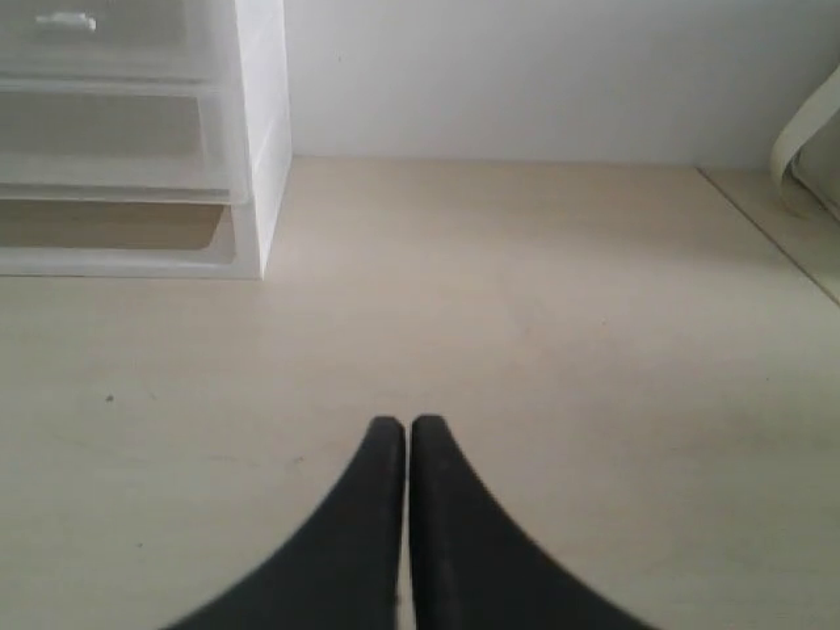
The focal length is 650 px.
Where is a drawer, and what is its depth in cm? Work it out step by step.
Location: (85, 145)
Opposite edges: (122, 198), (124, 93)
Size in the image = sqrt((124 - 122)^2 + (198 - 93)^2) = 105 px
True size ≈ 6.9 cm
Distance = focal length * true size / size in the image = 650 * 6.9 / 105 = 42.7 cm
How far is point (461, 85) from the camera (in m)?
0.608
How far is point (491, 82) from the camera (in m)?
0.607
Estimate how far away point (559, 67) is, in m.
0.603
